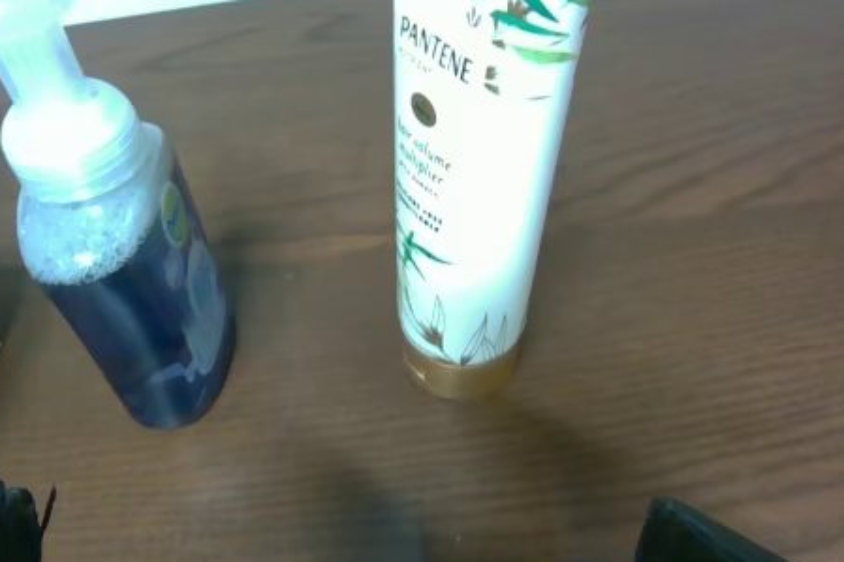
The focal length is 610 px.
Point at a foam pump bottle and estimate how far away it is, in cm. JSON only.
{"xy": [109, 232], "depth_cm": 18.9}
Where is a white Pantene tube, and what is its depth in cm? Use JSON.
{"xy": [485, 44], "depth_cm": 13.9}
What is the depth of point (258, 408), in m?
0.258
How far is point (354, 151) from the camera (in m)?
0.370
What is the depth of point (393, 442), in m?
0.241
